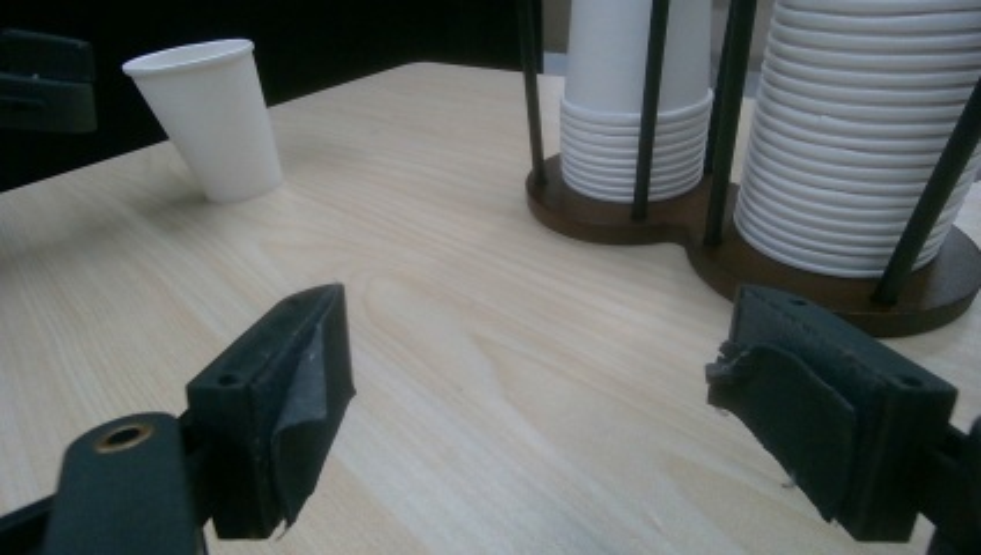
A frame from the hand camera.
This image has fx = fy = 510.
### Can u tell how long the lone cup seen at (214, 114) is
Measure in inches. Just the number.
4.5

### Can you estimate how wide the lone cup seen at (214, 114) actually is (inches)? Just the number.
2.5

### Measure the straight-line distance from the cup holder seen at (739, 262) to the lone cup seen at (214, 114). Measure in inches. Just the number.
11.9

